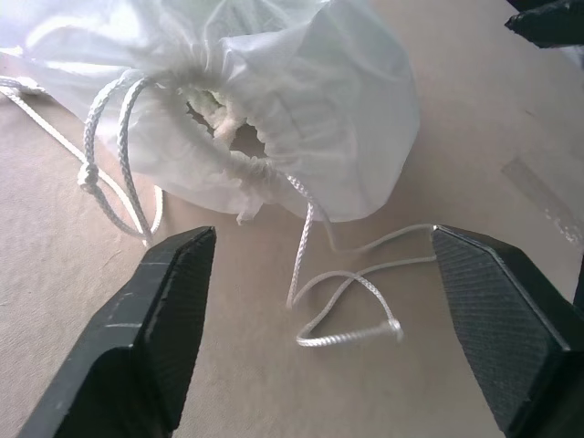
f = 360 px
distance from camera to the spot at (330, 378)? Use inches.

6.4in

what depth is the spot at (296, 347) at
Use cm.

16.3cm

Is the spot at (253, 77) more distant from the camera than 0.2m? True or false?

False

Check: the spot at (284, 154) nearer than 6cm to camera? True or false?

False

